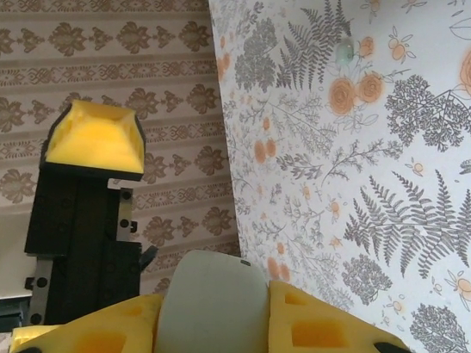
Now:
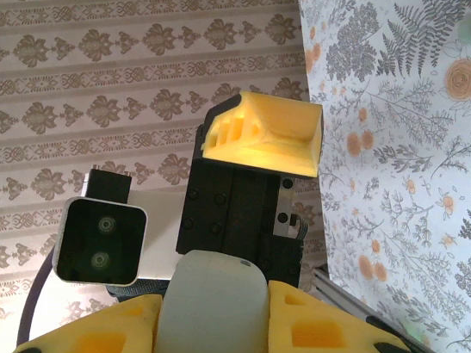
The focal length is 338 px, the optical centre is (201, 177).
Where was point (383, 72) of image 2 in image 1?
[281, 85]
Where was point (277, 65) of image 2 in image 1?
[192, 72]
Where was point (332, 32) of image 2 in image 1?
[239, 43]
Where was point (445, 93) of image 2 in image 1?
[330, 107]
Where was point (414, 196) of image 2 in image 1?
[309, 202]
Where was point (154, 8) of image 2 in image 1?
[61, 5]
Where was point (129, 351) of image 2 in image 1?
on the gripper
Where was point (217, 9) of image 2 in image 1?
[130, 11]
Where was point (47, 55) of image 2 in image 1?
out of view
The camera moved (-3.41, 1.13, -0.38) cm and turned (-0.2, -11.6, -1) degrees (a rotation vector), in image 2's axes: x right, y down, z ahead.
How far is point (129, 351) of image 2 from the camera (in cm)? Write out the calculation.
In image 1: it moves with the camera, so can't triangulate
Depth ~ 6.1 cm
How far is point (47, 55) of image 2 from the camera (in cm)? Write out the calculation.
In image 1: out of view, so can't triangulate
Depth ~ 70.8 cm
